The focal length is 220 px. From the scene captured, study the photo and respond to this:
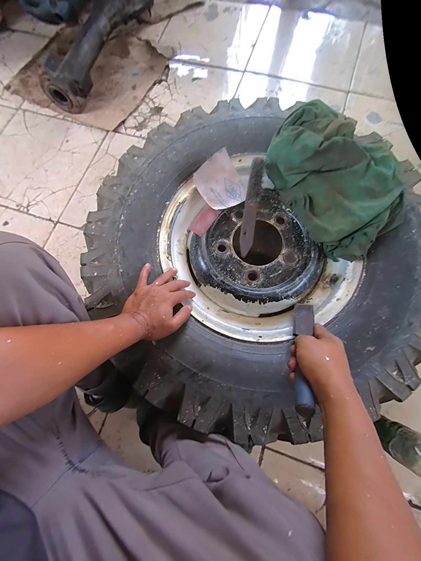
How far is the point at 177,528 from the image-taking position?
207 millimetres

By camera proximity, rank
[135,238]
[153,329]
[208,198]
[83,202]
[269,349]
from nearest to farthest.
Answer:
1. [153,329]
2. [269,349]
3. [135,238]
4. [208,198]
5. [83,202]

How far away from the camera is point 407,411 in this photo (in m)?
0.54

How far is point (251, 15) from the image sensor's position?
90.5 centimetres

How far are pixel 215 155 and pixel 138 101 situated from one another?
62.0 cm

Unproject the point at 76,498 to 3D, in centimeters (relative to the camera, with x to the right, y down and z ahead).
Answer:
(-14.2, 23.2, 23.0)

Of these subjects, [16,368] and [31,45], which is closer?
[16,368]

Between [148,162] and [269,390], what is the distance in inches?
21.19

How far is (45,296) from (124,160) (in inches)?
16.13

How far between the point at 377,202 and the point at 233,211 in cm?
29.0

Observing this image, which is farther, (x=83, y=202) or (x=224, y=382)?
(x=83, y=202)

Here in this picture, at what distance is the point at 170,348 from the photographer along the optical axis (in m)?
0.40

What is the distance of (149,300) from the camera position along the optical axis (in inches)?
15.27

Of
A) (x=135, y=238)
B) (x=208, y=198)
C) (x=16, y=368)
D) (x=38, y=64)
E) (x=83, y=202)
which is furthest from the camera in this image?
(x=38, y=64)

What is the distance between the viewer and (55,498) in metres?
0.23

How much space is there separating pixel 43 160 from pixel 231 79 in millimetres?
770

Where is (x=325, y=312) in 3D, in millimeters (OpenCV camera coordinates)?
(234, 65, 442)

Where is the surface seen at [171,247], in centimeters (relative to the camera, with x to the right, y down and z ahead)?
(-8.9, -7.7, 50.1)

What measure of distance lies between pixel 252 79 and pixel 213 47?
0.23 m

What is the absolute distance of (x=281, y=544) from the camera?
0.601 ft

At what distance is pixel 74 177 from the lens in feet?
2.48

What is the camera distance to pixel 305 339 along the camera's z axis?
1.007 ft

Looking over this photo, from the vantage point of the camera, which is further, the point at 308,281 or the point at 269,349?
the point at 308,281
